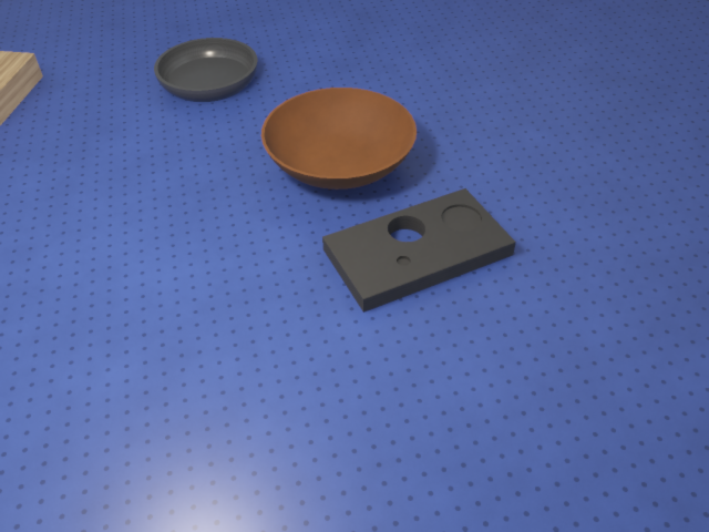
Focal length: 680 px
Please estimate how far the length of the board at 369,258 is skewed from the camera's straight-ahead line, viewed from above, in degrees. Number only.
65
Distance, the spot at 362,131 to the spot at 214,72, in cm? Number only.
21.9
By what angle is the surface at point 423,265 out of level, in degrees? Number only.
0
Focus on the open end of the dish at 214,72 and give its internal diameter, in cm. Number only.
11.0
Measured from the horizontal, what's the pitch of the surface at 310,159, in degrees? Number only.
2
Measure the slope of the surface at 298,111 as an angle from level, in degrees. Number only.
60
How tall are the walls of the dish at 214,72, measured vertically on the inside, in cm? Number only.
1.9
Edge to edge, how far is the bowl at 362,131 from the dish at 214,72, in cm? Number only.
9.3
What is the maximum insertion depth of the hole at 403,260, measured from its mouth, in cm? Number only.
0.3
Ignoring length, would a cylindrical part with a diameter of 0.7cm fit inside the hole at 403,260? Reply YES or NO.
YES
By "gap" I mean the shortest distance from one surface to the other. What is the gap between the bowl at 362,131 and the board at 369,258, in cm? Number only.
3.7
